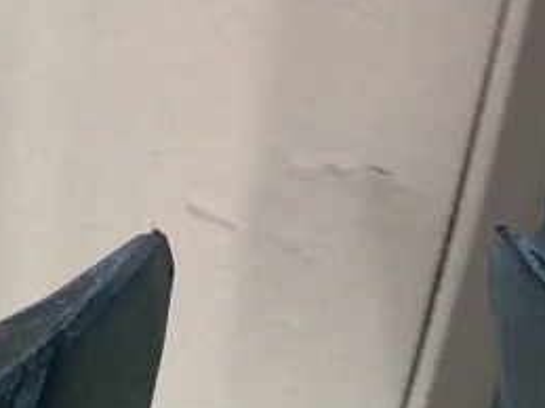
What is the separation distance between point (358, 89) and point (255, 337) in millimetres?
69

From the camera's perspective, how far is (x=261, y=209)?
0.695 ft

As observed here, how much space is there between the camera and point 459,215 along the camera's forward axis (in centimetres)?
18.4

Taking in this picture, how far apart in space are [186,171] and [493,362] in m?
0.100

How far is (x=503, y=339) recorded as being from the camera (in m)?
0.135

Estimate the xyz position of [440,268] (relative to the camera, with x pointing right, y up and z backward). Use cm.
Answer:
(3.8, -1.4, -18.7)

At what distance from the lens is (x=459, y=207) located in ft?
0.603

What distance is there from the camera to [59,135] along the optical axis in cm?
25.3

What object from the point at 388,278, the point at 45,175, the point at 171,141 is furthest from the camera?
the point at 45,175

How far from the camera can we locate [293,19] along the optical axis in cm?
20.4

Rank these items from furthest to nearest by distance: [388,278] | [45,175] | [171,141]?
[45,175] → [171,141] → [388,278]

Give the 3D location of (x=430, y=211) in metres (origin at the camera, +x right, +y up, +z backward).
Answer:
(0.036, -0.002, -0.186)

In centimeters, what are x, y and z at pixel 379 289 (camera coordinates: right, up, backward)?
(2.5, -2.0, -19.4)

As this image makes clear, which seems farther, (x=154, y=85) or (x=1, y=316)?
(x=1, y=316)

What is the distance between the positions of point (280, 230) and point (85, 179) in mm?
69

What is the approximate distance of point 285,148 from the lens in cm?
20.7

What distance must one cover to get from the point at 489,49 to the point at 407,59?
0.78 inches

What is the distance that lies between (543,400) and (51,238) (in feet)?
0.589

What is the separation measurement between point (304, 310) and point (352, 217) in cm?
2.7

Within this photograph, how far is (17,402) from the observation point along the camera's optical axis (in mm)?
84

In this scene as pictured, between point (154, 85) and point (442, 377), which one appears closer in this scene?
point (442, 377)

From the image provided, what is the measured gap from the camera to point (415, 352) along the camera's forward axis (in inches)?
7.50
